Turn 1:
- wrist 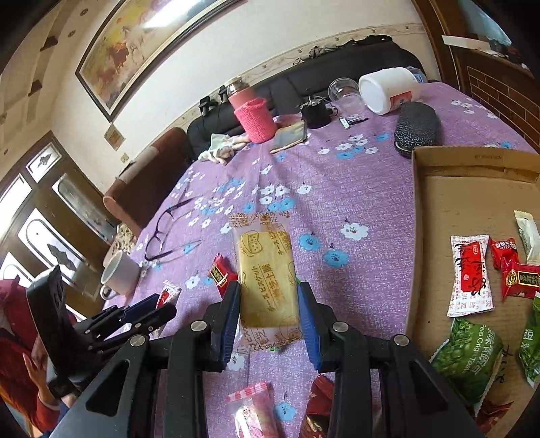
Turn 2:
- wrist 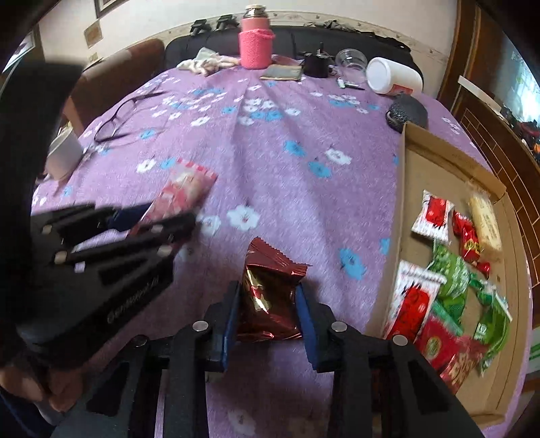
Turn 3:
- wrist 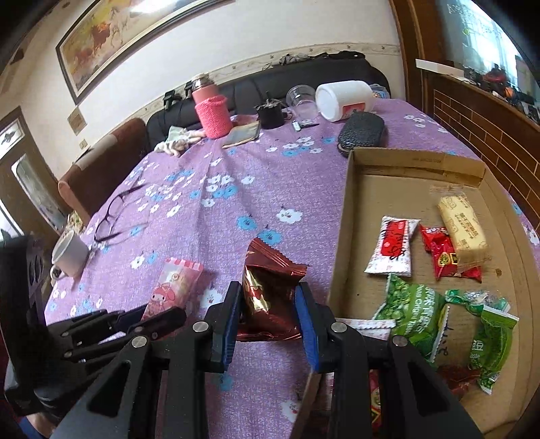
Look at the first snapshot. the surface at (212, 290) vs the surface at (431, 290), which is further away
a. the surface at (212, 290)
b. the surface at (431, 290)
a.
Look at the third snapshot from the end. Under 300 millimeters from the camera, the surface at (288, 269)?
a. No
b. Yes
b.
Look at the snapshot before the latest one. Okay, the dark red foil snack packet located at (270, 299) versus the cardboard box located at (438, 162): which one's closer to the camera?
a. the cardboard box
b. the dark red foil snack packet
b.
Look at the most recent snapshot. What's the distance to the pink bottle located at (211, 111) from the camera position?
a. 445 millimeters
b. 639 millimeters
a.
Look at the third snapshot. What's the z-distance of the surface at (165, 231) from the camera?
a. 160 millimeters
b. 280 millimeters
b.
